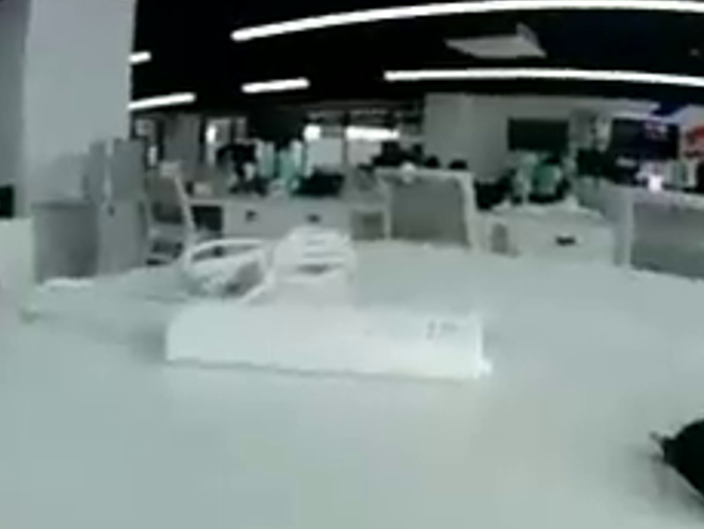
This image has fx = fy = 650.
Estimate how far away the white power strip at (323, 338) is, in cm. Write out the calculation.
Real span ≈ 20.8 cm
Edge pixels: (170, 326), (483, 351)
Span in the image = √((483 - 170)² + (351 - 326)²) = 314 px
Distance = focal length · real span / span in the image = 650 · 20.8 / 314 = 43.1 cm
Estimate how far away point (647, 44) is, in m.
4.797
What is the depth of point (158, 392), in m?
0.376
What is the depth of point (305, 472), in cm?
28.1
